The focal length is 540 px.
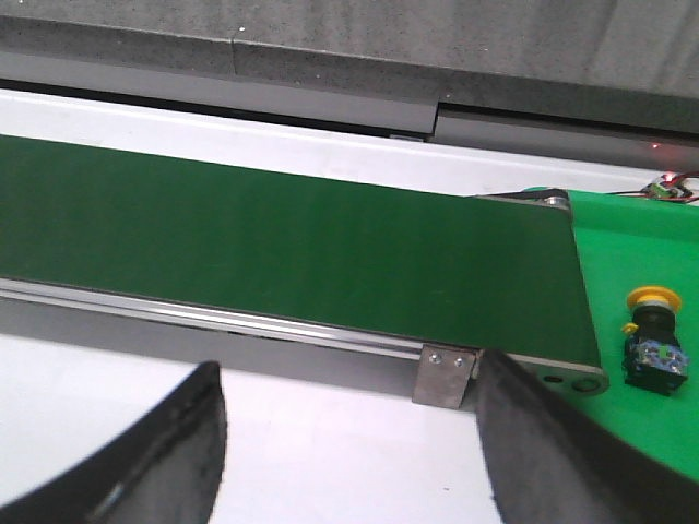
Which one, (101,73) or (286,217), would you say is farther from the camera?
(101,73)

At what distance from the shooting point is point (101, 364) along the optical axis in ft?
1.30

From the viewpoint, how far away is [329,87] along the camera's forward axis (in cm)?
57.0

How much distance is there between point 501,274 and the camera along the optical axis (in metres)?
0.38

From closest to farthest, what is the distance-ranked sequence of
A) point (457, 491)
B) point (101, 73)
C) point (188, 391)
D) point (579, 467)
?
point (579, 467) → point (188, 391) → point (457, 491) → point (101, 73)

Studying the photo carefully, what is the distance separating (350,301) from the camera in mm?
358

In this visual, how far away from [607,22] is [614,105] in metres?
0.16

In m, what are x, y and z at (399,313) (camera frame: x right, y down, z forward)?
(0.035, 0.042, 0.353)

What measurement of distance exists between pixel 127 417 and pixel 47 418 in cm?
5.2

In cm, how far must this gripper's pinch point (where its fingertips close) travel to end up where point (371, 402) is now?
27.9

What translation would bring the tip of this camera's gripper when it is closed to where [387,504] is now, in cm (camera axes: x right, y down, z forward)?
(2.2, 12.7, 21.9)

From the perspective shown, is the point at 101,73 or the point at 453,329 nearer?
the point at 453,329

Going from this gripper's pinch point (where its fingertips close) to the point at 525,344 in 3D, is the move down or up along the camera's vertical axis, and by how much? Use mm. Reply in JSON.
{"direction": "down", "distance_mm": 28}

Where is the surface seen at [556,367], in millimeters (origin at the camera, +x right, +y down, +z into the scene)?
(129, 72, 331)

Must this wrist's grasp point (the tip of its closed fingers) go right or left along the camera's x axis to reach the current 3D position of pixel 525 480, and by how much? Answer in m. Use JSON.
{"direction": "right", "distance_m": 0.027}

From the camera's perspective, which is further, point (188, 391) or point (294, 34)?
point (294, 34)

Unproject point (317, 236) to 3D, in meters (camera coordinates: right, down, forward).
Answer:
(-0.022, -0.010, 0.399)

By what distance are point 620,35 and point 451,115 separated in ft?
0.70

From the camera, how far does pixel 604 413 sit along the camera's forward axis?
386 millimetres

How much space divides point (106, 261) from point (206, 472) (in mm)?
309

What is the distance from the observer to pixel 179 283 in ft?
1.19

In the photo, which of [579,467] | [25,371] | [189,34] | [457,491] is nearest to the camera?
[579,467]

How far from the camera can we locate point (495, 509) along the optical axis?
33.8cm

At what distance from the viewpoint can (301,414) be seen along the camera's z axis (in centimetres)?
37.6

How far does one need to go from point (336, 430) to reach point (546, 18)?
52.6 centimetres

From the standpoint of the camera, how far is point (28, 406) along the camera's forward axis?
37.0cm

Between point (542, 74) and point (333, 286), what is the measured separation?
32.8cm
